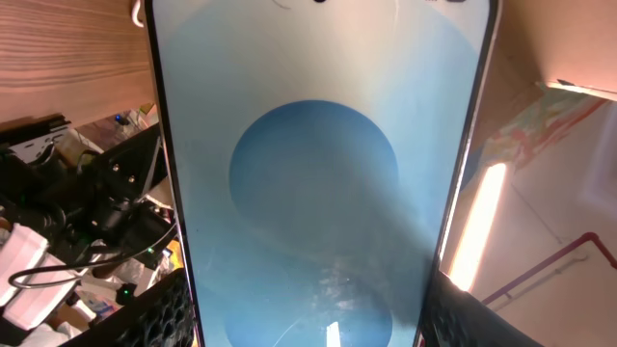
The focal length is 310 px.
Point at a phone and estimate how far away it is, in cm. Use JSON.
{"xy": [318, 91], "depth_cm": 6.7}
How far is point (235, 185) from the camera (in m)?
0.076
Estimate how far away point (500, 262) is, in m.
2.379
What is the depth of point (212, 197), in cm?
7.7
